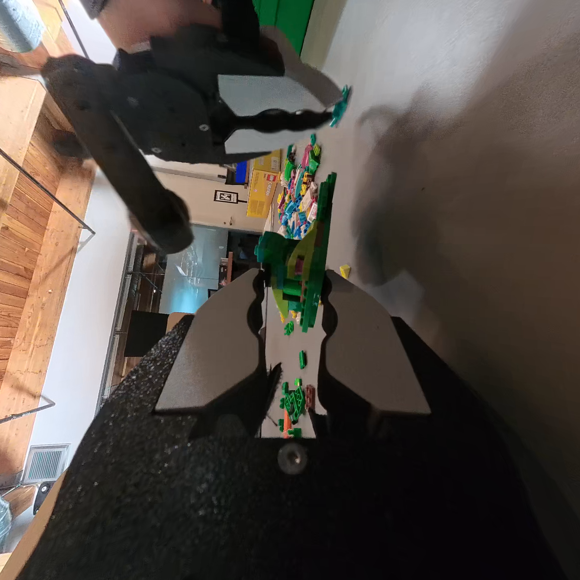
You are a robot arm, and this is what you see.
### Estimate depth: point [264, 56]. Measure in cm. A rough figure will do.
14

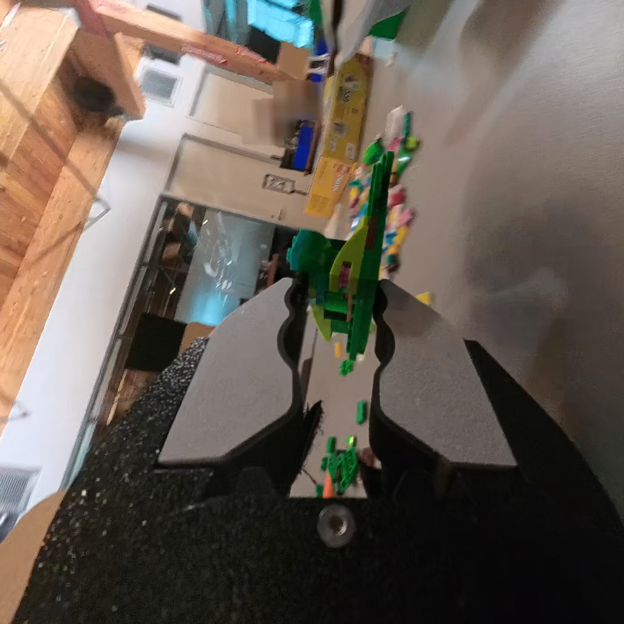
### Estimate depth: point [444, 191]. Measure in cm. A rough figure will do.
20

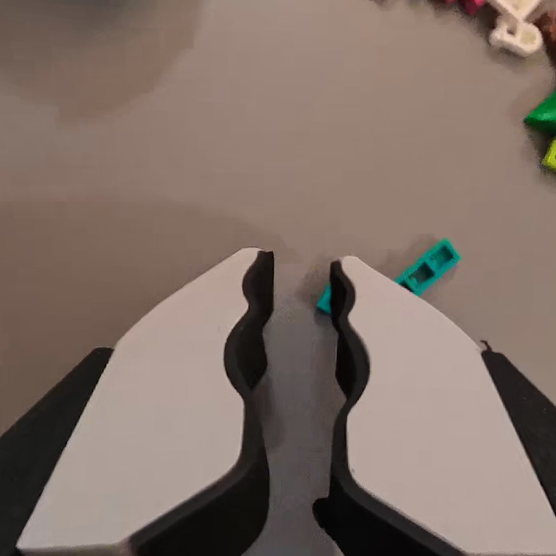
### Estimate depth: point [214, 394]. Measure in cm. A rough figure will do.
8

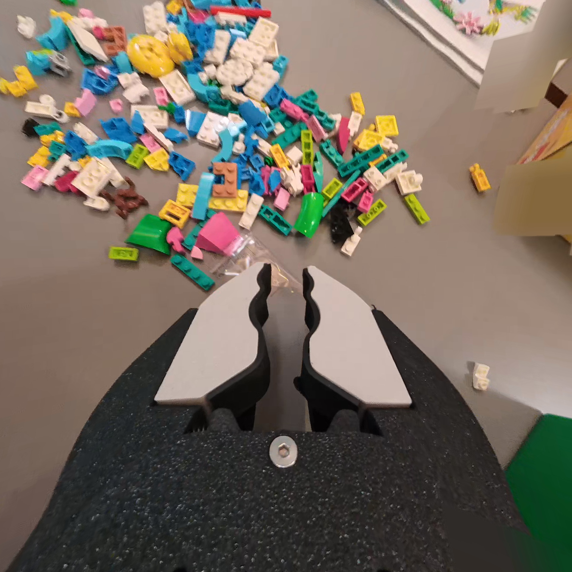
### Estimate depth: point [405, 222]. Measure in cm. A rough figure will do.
18

